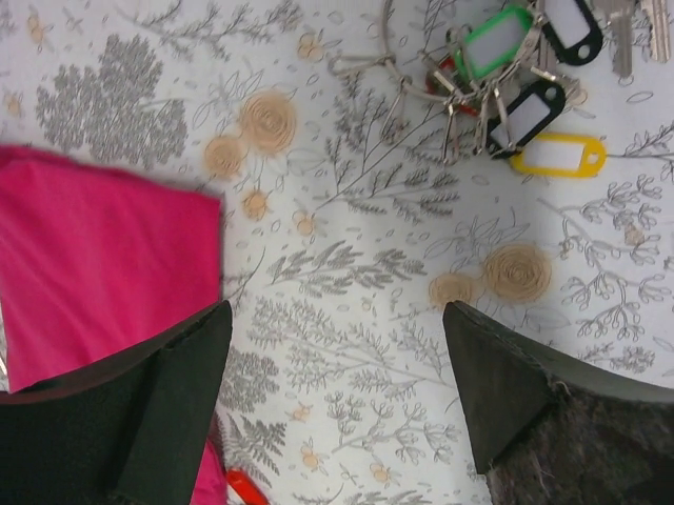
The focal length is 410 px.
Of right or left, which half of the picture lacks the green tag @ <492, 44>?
Left.
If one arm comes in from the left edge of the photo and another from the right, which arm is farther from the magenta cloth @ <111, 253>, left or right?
Right.
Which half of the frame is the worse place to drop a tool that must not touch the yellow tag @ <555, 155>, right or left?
Right.
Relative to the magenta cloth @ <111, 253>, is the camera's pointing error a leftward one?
No.
